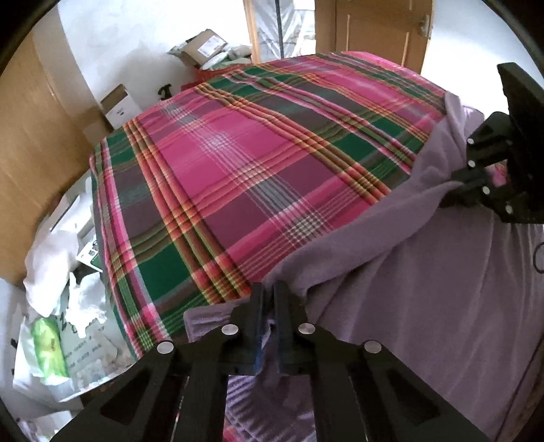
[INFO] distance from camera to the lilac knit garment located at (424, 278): 0.119 meters
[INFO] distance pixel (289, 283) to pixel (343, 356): 0.060 meters
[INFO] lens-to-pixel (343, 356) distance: 0.061 meters
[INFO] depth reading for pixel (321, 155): 0.182 meters
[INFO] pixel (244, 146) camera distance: 0.197 meters
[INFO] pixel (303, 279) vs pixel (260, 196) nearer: Pixel (303, 279)
